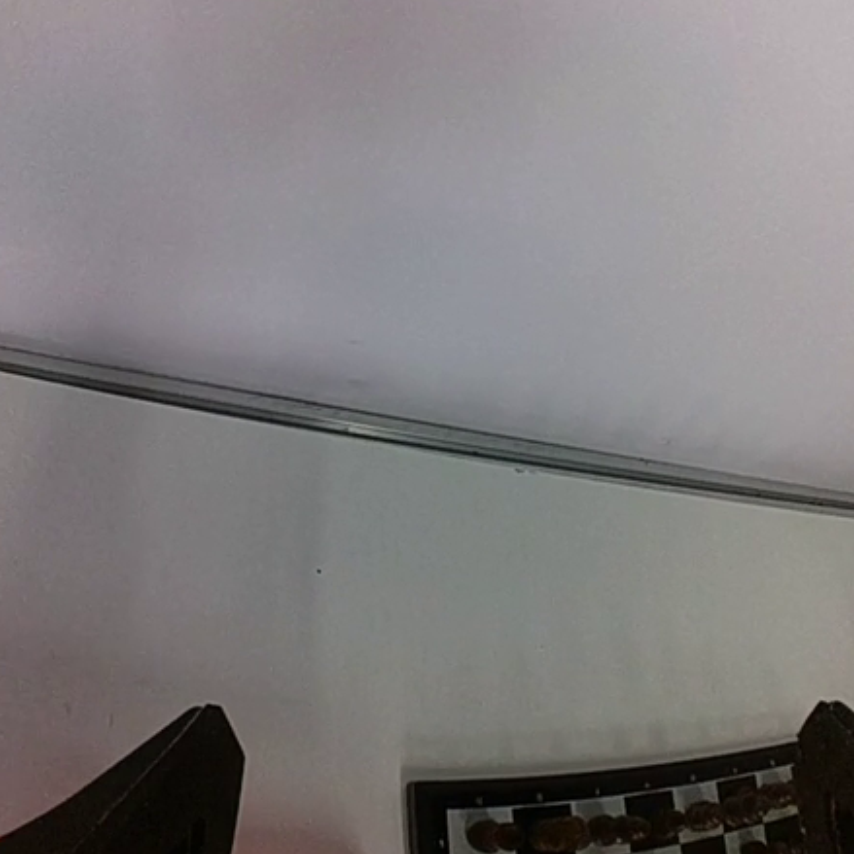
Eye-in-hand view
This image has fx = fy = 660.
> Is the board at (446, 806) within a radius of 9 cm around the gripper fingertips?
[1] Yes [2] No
2
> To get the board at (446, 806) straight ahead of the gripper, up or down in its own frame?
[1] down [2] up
1
